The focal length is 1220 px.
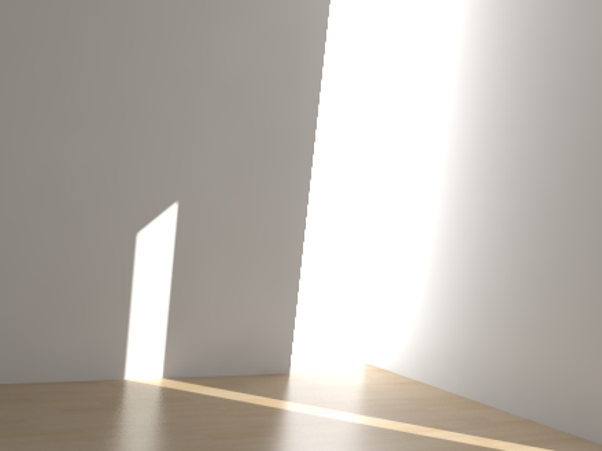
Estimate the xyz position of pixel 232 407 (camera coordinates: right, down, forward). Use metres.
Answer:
(-0.33, 0.88, 5.86)

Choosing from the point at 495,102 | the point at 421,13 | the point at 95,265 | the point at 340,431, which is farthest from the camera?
the point at 421,13

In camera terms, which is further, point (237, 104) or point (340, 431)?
point (237, 104)

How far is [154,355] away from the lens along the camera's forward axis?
6301 millimetres

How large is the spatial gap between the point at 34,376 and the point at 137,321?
0.62m

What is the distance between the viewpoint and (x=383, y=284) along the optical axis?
7308mm

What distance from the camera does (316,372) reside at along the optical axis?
695 cm

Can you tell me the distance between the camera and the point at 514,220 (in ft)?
21.3

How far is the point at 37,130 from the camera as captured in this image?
5766 millimetres

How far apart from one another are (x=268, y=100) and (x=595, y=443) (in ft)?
7.86

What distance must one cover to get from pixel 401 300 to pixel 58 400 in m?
2.36

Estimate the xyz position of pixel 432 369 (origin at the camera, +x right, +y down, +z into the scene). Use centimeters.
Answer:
(74, 81, 693)

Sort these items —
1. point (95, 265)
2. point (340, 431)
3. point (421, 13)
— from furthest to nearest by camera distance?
point (421, 13) → point (95, 265) → point (340, 431)

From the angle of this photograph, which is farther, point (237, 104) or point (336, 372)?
point (336, 372)

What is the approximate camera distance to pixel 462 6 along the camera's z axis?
6877 mm

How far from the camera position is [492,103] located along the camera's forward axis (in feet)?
21.9

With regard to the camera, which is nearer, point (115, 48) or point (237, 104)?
point (115, 48)

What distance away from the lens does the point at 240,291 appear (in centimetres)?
657

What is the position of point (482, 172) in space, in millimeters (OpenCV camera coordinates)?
(956, -277, 6699)

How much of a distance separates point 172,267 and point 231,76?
1034 millimetres

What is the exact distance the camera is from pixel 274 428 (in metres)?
5.55

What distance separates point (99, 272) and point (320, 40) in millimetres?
1751

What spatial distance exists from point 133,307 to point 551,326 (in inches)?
83.0
